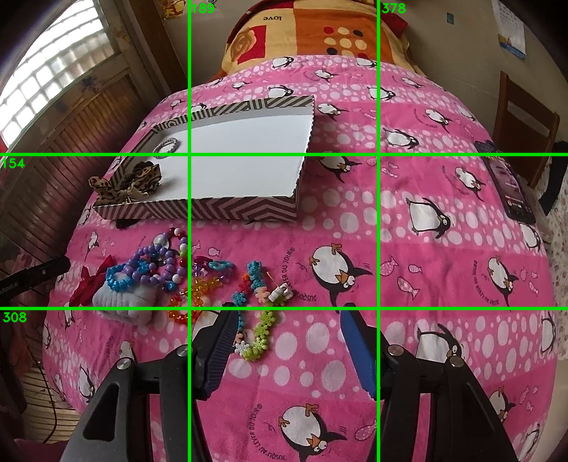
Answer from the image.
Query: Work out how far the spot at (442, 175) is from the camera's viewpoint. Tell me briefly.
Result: I'd say 21.4 centimetres.
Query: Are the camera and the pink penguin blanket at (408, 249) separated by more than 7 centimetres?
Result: yes
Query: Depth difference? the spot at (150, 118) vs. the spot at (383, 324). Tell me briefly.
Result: 26.7 centimetres behind.
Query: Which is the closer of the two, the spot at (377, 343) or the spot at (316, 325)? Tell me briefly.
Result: The spot at (377, 343) is closest.
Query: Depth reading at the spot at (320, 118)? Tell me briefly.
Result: 29.9 centimetres.
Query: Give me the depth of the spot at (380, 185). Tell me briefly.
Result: I'd say 21.8 centimetres.
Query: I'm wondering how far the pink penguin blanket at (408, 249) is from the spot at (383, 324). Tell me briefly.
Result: About 7.5 centimetres apart.
